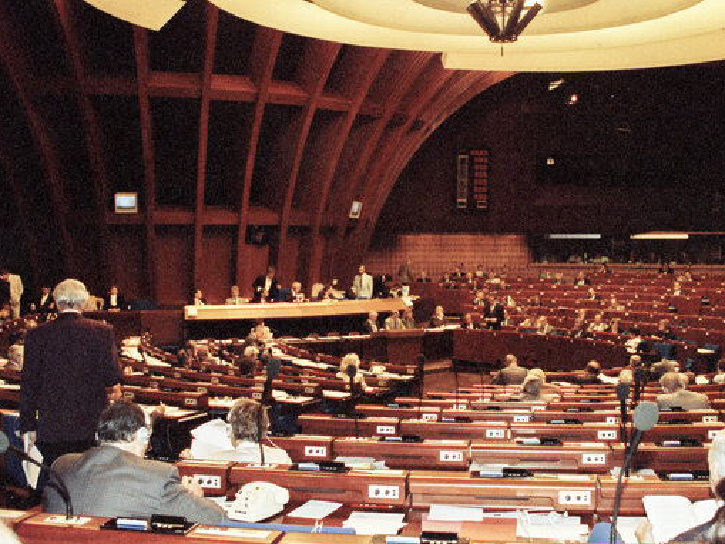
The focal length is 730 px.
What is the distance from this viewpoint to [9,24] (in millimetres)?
15593

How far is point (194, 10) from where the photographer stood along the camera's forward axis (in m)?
17.6

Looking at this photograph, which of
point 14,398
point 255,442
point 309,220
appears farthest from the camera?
point 309,220

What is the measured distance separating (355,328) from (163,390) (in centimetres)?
1072

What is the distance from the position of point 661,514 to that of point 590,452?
4.53ft

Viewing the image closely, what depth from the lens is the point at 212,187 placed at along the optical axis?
828 inches

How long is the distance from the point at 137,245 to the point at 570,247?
17.1 meters

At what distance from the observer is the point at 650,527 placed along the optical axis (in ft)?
10.00

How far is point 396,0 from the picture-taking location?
9261 mm

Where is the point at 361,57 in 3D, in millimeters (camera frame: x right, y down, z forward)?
(-19, -5417, 18507)

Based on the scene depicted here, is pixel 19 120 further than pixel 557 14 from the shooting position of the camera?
Yes

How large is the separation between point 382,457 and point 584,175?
83.8ft

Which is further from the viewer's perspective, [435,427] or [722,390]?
[722,390]

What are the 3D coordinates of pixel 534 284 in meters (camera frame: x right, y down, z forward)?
(5.77, 0.40, 24.13)

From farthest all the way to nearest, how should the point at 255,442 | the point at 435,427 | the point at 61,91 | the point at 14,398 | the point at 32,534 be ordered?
the point at 61,91 > the point at 14,398 > the point at 435,427 > the point at 255,442 > the point at 32,534

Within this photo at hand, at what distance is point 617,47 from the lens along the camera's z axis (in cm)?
1153

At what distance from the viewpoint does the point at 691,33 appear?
9868 mm

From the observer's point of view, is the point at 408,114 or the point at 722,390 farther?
the point at 408,114

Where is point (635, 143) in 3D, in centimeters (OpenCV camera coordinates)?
(1093, -516, 2846)

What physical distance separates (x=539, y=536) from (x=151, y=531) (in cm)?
171

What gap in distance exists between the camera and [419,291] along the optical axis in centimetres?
2378

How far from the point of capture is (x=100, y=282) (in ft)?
64.1

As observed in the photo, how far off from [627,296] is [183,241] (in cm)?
1262
